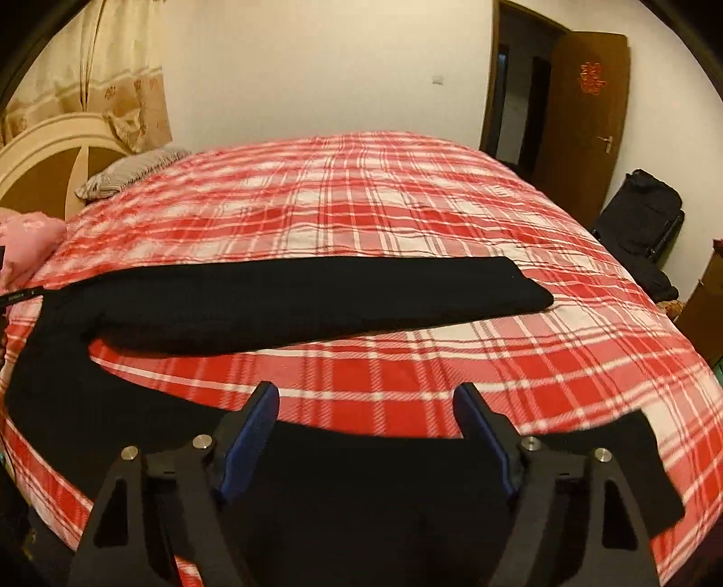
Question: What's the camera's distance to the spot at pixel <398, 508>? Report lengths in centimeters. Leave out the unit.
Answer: 14.2

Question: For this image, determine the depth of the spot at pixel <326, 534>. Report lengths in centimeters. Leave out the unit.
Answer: 12.9

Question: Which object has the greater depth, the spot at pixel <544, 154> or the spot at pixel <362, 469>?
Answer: spot at pixel <544, 154>

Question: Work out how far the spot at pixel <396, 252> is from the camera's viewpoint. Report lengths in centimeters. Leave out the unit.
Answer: 37.7

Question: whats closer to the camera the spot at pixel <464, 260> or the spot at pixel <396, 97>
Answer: spot at pixel <464, 260>

